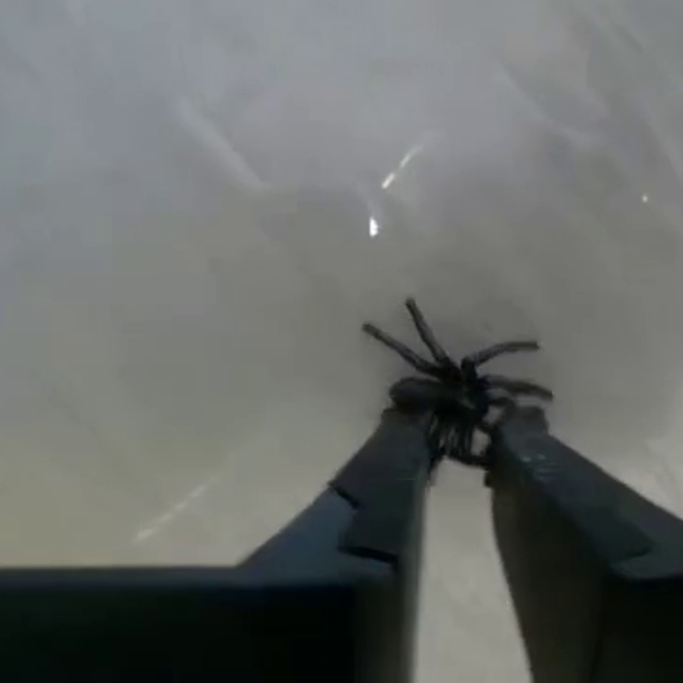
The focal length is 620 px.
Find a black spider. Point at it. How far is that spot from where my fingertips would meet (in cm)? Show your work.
Where the fingertips would meet: pixel (471, 445), depth ≈ 10.9 cm
Black spider: pixel (467, 397), depth ≈ 9.7 cm
Ahead = object depth − fingertip depth = 9.7 − 10.9 = -1.2 cm
Right of the fingertips ≈ -0.2 cm
Down from the fingertips ≈ -1.0 cm
Distance = √(ahead² + right² + down²) = √((-1.2)² + (-0.2)² + (-1.0)²) = 1.6 cm
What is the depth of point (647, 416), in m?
0.098
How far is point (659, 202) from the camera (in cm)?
8.7
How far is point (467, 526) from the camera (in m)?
0.106
